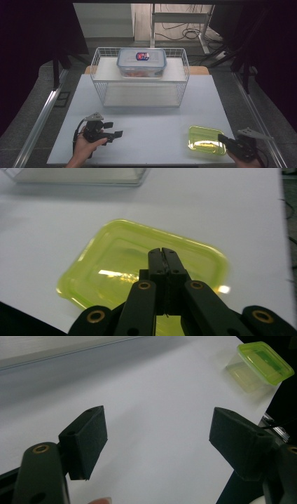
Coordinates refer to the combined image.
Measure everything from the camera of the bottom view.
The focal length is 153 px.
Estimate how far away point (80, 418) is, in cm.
8.6
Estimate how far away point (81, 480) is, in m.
0.144
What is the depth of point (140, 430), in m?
0.195
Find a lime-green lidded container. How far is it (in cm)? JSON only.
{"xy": [263, 361], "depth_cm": 31.7}
